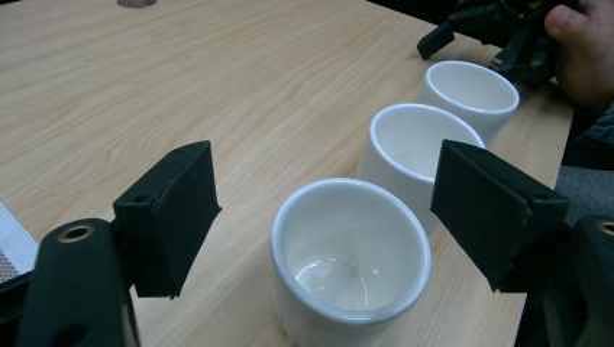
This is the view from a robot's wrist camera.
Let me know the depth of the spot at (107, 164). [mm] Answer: 229
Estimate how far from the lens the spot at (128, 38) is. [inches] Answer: 13.8
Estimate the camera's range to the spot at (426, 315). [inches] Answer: 7.0
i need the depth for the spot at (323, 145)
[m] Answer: 0.261
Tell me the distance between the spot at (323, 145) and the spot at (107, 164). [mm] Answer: 164
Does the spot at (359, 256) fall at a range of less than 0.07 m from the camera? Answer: No.
